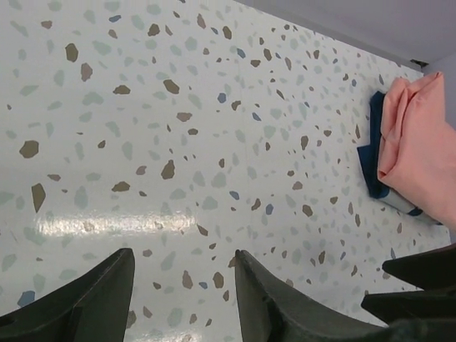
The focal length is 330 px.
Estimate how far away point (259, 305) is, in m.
0.093
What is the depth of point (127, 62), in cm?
36.1
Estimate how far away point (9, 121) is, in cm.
29.4
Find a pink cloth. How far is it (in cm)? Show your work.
Position in the image: (421, 149)
Edge pixels: (420, 79), (420, 207)
Span in the image = 207 - 79 = 128 px
True span ≈ 21.6 cm
Distance = focal length * true span / span in the image = 330 * 21.6 / 128 = 55.7 cm
